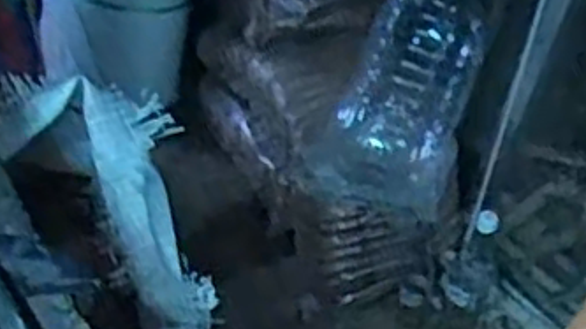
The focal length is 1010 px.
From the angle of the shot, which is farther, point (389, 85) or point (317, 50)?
point (317, 50)

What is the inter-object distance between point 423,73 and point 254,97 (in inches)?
15.23

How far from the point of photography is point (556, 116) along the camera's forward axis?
1844 millimetres

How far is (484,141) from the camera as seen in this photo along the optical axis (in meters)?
1.744

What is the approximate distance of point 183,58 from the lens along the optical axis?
6.664 feet

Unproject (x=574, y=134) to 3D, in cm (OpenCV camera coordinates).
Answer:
(53.1, -5.6, 187.1)

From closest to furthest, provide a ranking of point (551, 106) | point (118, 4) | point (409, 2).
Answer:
point (409, 2), point (551, 106), point (118, 4)

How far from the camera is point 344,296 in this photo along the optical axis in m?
1.655

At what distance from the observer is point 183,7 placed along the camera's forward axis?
2.037 metres

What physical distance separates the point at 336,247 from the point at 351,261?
34 millimetres

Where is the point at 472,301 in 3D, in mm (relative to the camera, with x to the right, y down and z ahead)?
(298, 227, 1662)

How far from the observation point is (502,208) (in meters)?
1.725

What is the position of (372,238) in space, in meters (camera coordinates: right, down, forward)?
(0.131, 0.121, 1.656)

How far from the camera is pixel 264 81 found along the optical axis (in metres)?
1.902

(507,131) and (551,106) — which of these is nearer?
(507,131)

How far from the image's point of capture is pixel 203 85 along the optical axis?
2.004 metres

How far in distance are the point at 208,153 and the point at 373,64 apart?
0.471 meters

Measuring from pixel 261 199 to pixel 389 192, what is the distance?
308 millimetres

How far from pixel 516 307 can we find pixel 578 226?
0.633 ft

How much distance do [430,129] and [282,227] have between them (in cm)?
30.7

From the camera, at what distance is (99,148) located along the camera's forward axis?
36.81 inches

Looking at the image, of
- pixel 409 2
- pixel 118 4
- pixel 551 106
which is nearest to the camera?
pixel 409 2

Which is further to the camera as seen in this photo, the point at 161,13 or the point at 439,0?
the point at 161,13
